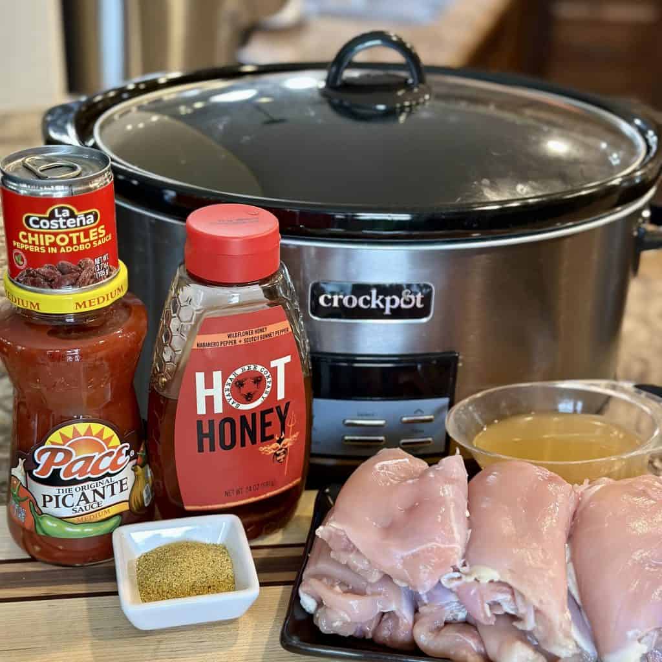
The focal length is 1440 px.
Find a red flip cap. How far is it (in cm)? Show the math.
Position in the image: (231, 244)
Edge pixels: (186, 243), (280, 244)
Span in pixels = √((280 − 186)² + (244 − 243)²) = 94 px
Physical span ≈ 4.7 cm
Distance from the camera = focal length × physical span ÷ span in pixels = 1440 × 4.7 ÷ 94 = 72.0 cm
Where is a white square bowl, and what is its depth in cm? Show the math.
Position in the image: (196, 604)
Edge pixels: (116, 572), (254, 569)
Span in pixels = √((254 − 116)² + (572 − 569)²) = 138 px
Physical span ≈ 6.9 cm
Distance from the camera = focal length × physical span ÷ span in pixels = 1440 × 6.9 ÷ 138 = 72.0 cm
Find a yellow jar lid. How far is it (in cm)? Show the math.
Position in the image: (68, 296)
Edge pixels: (10, 300), (128, 289)
Span in pixels = √((128 − 10)² + (300 − 289)²) = 119 px
Physical span ≈ 5.7 cm
Distance from the camera = focal length × physical span ÷ span in pixels = 1440 × 5.7 ÷ 119 = 69.0 cm
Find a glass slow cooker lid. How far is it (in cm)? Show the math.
Position in the image: (369, 148)
Edge pixels: (95, 132), (643, 152)
Span in pixels = √((643 − 95)² + (152 − 132)²) = 548 px
Physical span ≈ 33.2 cm
Distance from the camera = focal length × physical span ÷ span in pixels = 1440 × 33.2 ÷ 548 = 87.2 cm
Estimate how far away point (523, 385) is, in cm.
83.0
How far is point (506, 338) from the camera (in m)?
0.833
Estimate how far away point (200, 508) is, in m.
0.768
